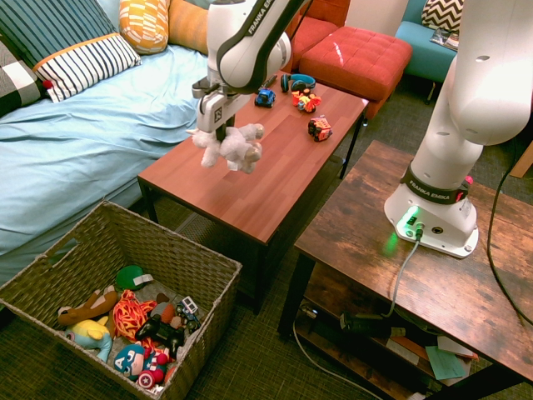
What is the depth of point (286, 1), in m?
0.508
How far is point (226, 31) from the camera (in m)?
0.641
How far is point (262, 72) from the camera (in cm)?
58.2
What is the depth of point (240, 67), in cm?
57.8
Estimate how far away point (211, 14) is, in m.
0.636
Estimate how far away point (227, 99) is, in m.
0.754
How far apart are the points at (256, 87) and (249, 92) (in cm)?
2.0
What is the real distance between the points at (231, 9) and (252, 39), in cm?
12.0
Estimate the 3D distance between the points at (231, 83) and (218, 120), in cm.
15.6
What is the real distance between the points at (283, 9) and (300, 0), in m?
0.028
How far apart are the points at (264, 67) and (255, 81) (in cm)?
2.8
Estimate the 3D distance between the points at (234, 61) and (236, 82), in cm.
3.6
